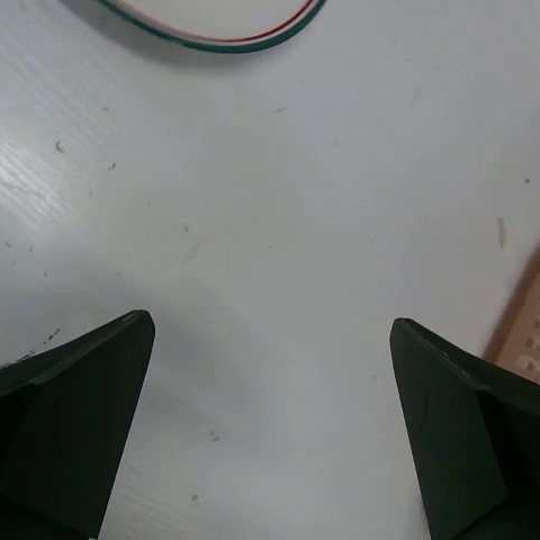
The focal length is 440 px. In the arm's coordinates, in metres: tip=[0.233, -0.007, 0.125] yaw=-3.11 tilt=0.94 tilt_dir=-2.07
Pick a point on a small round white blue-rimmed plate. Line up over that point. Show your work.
Small round white blue-rimmed plate: pixel (208, 25)
Spot straight below the gripper: (153, 282)
Error right in the picture ≈ 0.028 m
Error up in the picture ≈ 0.140 m
Picture right, in the arm's axes = (cos(yaw), sin(yaw)) = (cos(-3.11), sin(-3.11)) = (-1.000, -0.032)
Picture up, in the arm's axes = (-sin(yaw), cos(yaw)) = (0.032, -1.000)
Move = error right · picture right + error up · picture up = 0.028 · (-1.000, -0.032) + 0.140 · (0.032, -1.000) = (-0.024, -0.141) m
Goal = tip + move = (0.233, -0.007) + (-0.024, -0.141) = (0.209, -0.148) m
Distance to move = √((-0.024)² + (-0.141)²) = 0.143 m
Lined up already (within 0.02 m)? 0.143 ≥ 0.02, so no
